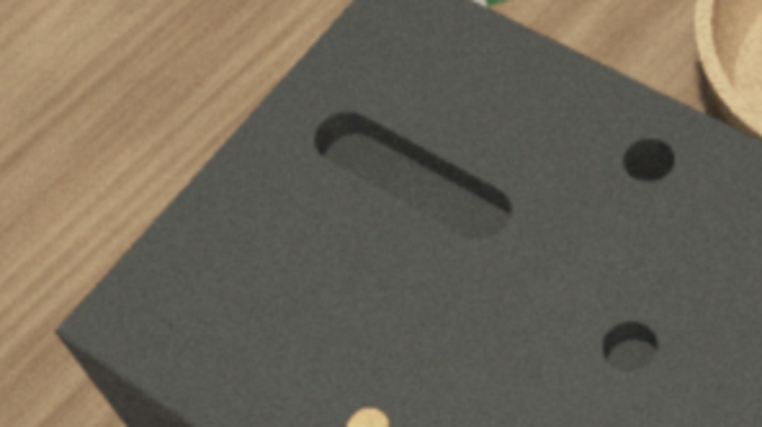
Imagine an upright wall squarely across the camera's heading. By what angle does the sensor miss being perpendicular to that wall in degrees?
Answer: 34°.
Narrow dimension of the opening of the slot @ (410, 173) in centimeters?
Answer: 1.0 centimetres.
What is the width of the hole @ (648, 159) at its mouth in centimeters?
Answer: 0.8 centimetres.
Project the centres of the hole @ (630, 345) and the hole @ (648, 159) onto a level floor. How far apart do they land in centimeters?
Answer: 3.3 centimetres.
